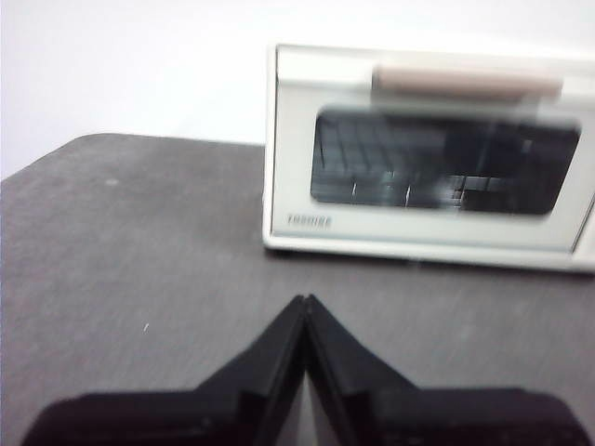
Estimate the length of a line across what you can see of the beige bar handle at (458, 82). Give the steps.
Real size ≈ 13.5 cm
Endpoints: (372, 77), (560, 90)
Apparent size = √((560 - 372)² + (90 - 77)²) = 188 px
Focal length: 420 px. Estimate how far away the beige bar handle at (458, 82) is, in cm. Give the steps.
Distance from the camera = focal length · real size / apparent size = 420 · 13.5 / 188 = 30.2 cm
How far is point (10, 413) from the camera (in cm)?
25.3
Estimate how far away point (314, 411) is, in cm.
11.2
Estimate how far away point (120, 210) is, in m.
0.498
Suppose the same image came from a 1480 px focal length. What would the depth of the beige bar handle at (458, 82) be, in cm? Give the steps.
Distance from the camera = focal length · real size / apparent size = 1480 · 13.5 / 188 = 106.3 cm
